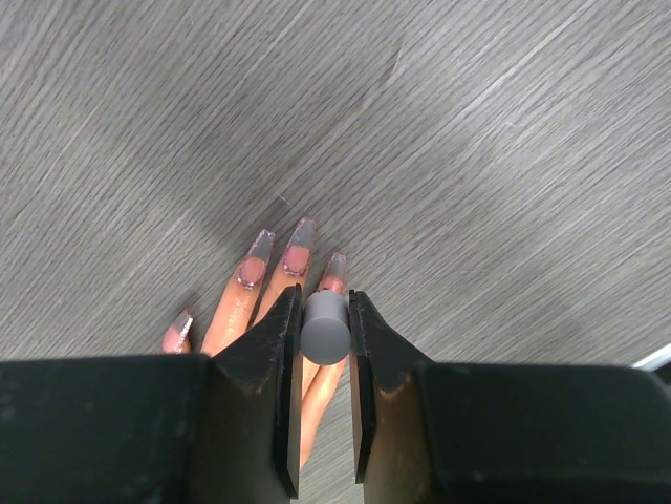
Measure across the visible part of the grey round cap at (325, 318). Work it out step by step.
True span ≈ 2.4 cm
Edge pixels: (325, 290), (325, 364)
Span in pixels = 364 - 290 = 74 px
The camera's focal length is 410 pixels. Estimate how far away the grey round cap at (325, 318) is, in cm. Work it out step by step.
Depth = focal length * true span / span in pixels = 410 * 2.4 / 74 = 13.3 cm
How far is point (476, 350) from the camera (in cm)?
20.2
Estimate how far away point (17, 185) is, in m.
0.18
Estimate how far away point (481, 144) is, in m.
0.16
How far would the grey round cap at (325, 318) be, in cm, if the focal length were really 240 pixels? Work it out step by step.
Depth = focal length * true span / span in pixels = 240 * 2.4 / 74 = 7.8 cm
